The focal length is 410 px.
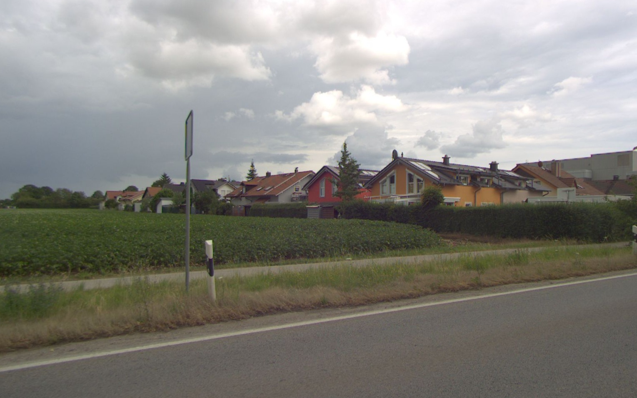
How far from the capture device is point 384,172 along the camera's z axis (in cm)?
4115

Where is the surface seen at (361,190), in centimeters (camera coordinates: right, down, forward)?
(495, -101, 4668)

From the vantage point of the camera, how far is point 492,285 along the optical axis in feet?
25.8

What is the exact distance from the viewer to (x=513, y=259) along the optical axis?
415 inches

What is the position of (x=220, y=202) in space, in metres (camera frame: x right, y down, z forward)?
(-14.40, 0.54, 60.34)

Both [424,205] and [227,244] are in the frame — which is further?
[424,205]

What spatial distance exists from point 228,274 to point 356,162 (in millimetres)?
31151

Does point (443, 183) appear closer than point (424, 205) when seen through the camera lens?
No

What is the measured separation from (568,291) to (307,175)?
56224 mm

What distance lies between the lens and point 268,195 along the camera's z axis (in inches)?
2428

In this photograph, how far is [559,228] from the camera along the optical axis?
72.5ft

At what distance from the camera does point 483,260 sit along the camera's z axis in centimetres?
982

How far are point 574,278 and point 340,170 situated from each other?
101 ft

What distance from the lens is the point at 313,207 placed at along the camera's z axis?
4176cm

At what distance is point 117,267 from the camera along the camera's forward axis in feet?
38.5

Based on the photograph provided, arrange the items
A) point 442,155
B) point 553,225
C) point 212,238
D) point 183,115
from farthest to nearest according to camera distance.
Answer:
1. point 442,155
2. point 553,225
3. point 212,238
4. point 183,115

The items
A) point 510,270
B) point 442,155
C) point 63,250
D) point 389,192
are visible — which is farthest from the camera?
point 442,155

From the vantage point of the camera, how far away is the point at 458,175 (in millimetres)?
39217

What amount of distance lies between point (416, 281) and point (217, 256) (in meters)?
7.77

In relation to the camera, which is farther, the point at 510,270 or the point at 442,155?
the point at 442,155

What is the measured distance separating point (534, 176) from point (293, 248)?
52527mm

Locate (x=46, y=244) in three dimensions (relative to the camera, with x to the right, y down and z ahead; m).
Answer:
(-7.97, 1.27, 12.15)

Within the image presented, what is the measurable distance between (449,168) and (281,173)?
33731mm
